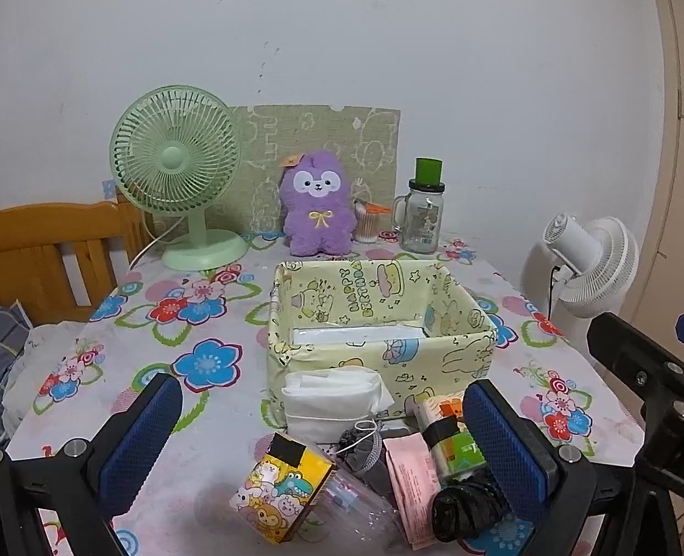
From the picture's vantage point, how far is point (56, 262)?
647 millimetres

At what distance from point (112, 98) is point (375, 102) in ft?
1.91

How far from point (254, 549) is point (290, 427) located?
0.11 meters

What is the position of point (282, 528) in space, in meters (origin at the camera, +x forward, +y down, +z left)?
(0.179, 0.168, 0.037)

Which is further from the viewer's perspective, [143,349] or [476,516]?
[143,349]

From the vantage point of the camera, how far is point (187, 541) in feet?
0.57

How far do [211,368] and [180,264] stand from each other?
0.29 meters

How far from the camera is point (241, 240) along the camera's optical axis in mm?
649

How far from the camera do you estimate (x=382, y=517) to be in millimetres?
206

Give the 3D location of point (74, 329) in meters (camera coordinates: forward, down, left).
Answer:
(0.477, 0.096, 0.491)

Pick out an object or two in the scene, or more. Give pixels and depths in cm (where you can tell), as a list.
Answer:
- white tissue pack (334, 399): 22.9 cm
- yellow box (375, 330): 41.2 cm
- bench (90, 218): 61.4 cm
- green fan (177, 171): 44.4 cm
- glass jar (422, 212)
- yellow cartoon pack (282, 493): 19.4 cm

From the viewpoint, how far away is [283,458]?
21.1 centimetres

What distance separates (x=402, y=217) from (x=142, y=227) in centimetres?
56.1

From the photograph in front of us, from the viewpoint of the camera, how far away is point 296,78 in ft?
1.99

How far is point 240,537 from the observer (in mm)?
187

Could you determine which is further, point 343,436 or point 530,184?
point 530,184

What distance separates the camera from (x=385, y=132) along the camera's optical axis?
687 millimetres

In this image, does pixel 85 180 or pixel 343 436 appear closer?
pixel 343 436
